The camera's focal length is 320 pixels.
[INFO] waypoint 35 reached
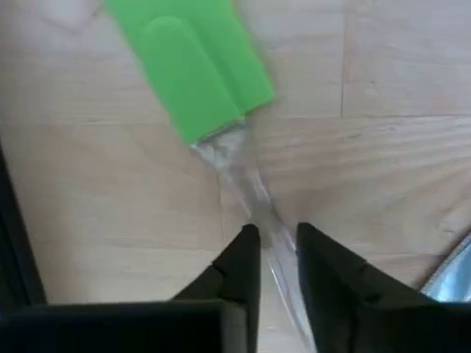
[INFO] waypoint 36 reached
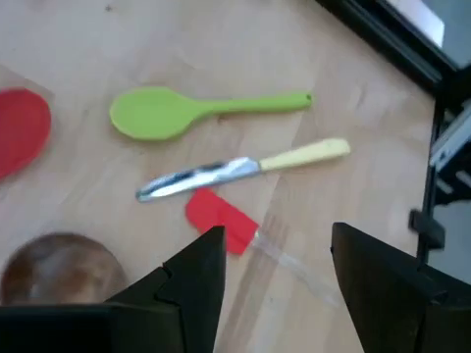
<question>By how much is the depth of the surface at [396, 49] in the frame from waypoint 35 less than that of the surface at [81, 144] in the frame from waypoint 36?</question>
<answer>14.4 centimeters</answer>
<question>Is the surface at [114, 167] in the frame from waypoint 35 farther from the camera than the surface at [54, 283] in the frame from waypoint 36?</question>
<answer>No</answer>
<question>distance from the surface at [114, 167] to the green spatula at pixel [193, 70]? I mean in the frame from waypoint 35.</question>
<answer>4.7 centimeters</answer>
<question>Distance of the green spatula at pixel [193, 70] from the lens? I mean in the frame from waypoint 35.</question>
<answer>9.8 centimeters</answer>
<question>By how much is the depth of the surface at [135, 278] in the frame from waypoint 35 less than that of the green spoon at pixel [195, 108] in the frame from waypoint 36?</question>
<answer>13.0 centimeters</answer>
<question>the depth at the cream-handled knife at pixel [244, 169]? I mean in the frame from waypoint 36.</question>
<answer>27.5 centimeters</answer>
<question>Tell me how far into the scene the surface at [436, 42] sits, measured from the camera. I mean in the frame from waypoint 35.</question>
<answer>8.4 centimeters</answer>
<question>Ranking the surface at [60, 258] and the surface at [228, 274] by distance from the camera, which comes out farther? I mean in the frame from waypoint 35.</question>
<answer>The surface at [60, 258]</answer>
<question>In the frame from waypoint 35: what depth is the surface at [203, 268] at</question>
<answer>12.4 centimeters</answer>
